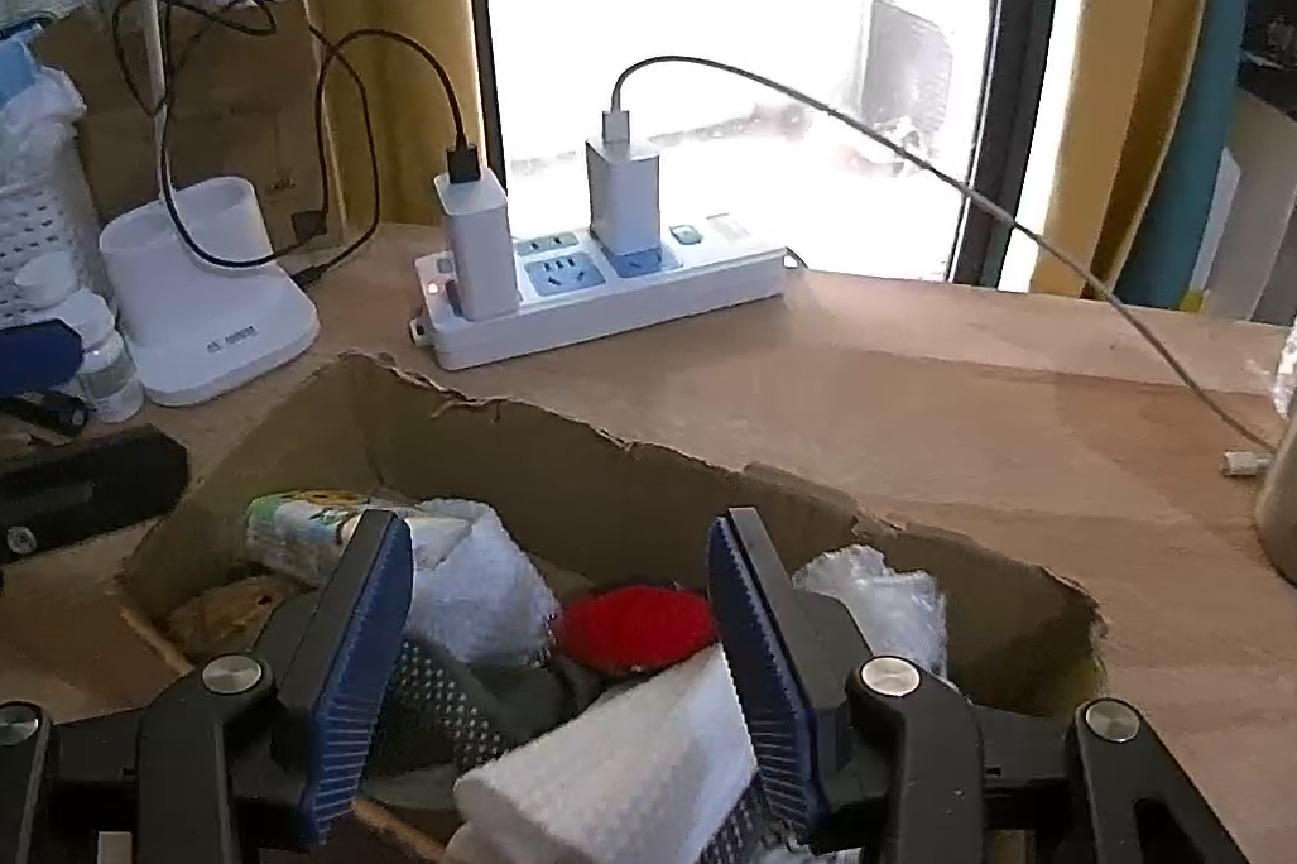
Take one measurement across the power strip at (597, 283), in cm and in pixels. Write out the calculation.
Physical span ≈ 19.6 cm
Edge pixels: (415, 317), (784, 250)
Span in the image = √((784 - 415)² + (317 - 250)²) = 375 px
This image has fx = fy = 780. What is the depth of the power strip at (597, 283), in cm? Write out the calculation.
Depth = focal length · physical span / span in the image = 780 · 19.6 / 375 = 40.8 cm
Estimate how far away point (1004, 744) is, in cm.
6.7
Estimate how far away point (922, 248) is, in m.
1.666
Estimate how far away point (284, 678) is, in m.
0.078
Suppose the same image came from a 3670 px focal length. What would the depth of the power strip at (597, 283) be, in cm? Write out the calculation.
Depth = focal length · physical span / span in the image = 3670 · 19.6 / 375 = 191.8 cm
